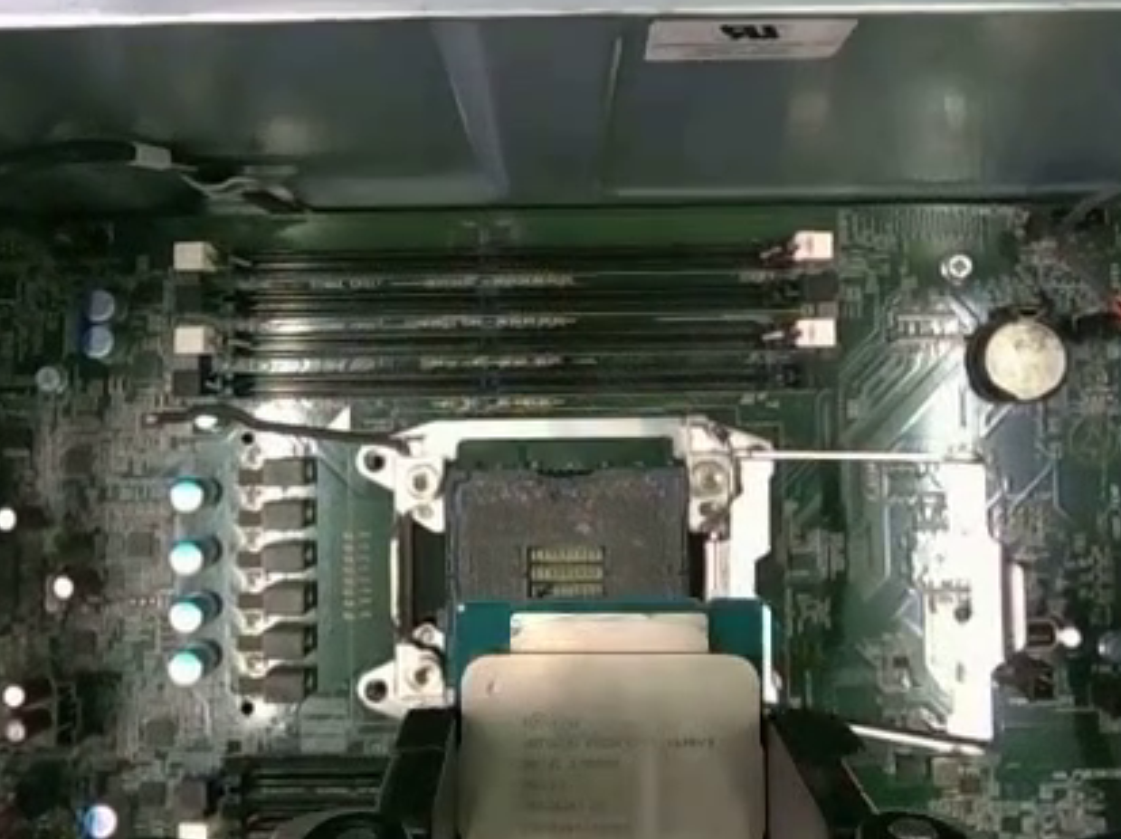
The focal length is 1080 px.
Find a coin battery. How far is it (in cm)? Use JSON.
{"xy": [1019, 348], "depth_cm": 26.3}
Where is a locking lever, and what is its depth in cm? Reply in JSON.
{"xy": [270, 419], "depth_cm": 26.8}
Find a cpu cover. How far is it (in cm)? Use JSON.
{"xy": [715, 490], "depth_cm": 25.9}
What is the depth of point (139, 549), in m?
0.27
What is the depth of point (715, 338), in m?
0.27
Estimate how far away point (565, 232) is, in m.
0.27
